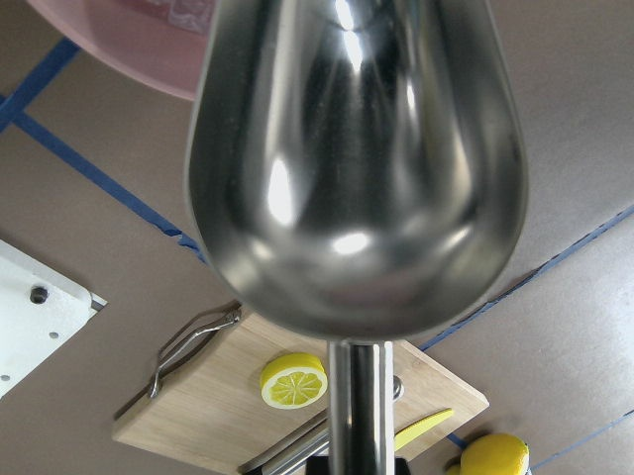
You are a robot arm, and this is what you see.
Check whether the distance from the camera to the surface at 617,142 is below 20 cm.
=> No.
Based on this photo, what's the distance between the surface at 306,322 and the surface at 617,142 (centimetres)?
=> 37.0
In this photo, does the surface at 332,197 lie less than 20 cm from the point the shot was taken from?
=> Yes.
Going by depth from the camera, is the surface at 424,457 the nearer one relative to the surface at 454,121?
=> No.
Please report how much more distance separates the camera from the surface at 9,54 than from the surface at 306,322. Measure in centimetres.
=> 13.6
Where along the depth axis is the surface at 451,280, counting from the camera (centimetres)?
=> 11.2
